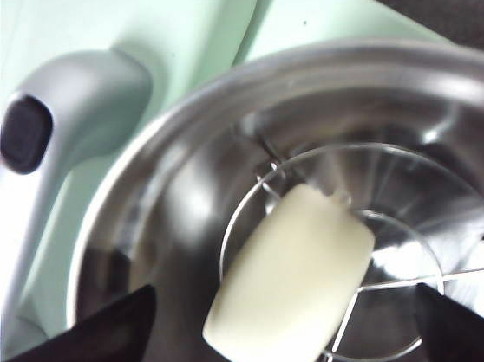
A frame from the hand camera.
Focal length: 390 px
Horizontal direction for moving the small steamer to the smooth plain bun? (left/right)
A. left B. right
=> A. left
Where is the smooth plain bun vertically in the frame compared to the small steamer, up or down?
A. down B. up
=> A. down
